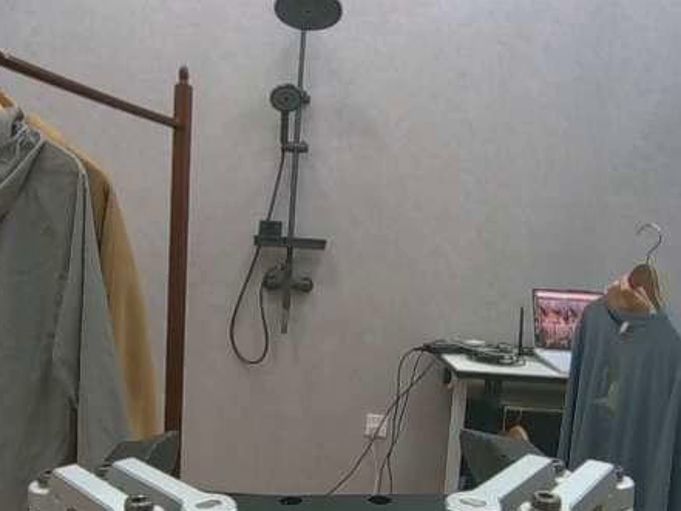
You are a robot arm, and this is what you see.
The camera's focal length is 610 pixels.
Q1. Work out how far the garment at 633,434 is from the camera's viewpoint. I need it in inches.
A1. 51.2 inches

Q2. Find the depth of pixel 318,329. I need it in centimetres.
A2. 244.8 centimetres

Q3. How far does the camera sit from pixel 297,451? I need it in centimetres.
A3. 245.4 centimetres

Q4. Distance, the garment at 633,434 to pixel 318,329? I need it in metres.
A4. 1.346 metres

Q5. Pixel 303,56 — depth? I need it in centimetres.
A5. 236.9 centimetres

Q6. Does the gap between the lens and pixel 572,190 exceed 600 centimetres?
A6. no

